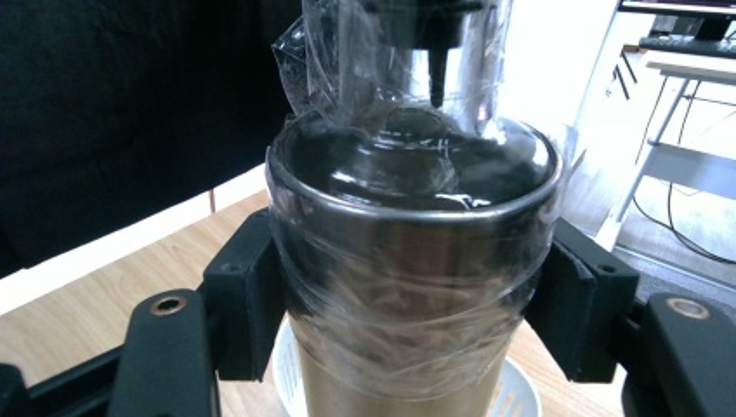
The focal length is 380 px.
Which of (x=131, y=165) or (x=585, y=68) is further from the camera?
(x=585, y=68)

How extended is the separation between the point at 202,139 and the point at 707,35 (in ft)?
5.741

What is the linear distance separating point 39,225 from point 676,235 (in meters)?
2.305

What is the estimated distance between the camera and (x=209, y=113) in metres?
1.259

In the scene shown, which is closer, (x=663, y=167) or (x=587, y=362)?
(x=587, y=362)

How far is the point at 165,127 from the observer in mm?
1159

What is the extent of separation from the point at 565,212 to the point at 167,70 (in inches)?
67.67

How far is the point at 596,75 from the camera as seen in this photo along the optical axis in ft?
4.813

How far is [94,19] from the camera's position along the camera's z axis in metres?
0.924

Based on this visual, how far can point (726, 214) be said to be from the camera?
178.4 centimetres

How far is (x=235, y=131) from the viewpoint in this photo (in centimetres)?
136.6

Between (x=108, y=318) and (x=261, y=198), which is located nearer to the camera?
(x=108, y=318)

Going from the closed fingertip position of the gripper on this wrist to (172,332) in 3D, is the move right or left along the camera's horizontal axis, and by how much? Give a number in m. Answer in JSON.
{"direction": "left", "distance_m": 0.040}

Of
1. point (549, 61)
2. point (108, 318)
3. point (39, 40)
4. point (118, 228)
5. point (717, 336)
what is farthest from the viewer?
point (549, 61)

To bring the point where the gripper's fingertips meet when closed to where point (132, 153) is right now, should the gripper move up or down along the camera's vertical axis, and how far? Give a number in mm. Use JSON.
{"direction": "up", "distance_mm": 167}

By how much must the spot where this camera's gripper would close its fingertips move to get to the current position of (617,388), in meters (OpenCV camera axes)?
(0.208, 0.150, 0.213)

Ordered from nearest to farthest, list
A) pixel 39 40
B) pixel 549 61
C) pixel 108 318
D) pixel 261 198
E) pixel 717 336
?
pixel 717 336
pixel 108 318
pixel 261 198
pixel 39 40
pixel 549 61

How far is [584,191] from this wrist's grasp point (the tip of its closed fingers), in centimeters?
212.6

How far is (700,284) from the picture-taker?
1411 mm

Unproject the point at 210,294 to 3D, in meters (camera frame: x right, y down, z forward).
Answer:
(-0.030, 0.016, 0.071)

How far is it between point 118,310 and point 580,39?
1545 mm

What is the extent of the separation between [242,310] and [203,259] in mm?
409

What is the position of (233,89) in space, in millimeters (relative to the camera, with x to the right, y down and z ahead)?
(-463, -410, 1302)

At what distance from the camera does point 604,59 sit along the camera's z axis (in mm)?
1484

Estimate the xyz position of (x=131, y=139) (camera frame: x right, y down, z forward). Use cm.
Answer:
(-68.7, -19.8, 109.1)

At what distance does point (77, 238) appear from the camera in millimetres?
1076

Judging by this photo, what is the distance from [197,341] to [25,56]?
1.148 m
